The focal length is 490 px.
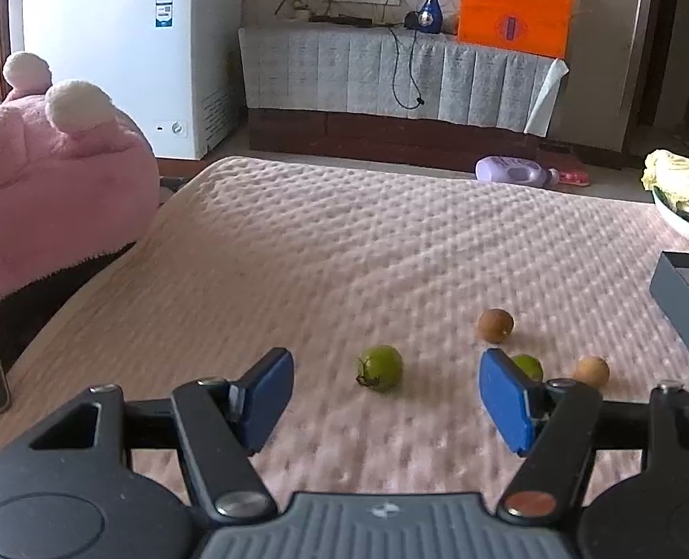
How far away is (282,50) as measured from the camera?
167.3 cm

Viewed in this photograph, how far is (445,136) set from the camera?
1740mm

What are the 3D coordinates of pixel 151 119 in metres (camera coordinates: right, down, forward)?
(-0.734, -0.581, 1.661)

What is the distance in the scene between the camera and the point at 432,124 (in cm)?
172.4

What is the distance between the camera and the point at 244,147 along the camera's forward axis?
1.945 meters

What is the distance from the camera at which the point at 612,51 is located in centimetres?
175.0

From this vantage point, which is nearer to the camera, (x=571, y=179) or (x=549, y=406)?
(x=549, y=406)

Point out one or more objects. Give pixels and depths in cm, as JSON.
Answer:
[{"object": "green fruit", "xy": [381, 367], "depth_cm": 28.6}, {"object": "pink plush toy", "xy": [55, 161], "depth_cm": 32.5}]

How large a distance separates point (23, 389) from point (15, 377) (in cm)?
1.4

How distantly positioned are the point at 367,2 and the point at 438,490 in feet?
6.880

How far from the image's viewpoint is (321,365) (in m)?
0.311

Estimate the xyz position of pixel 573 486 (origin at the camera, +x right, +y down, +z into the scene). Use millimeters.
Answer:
(33, 31, 61)

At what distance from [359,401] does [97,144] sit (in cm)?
27.9

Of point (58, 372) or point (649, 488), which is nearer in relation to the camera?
point (649, 488)

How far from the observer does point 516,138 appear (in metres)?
1.701

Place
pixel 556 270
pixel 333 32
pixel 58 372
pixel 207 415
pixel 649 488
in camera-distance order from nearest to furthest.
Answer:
pixel 649 488
pixel 207 415
pixel 58 372
pixel 556 270
pixel 333 32

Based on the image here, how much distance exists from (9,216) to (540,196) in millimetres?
548

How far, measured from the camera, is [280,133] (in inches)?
73.34
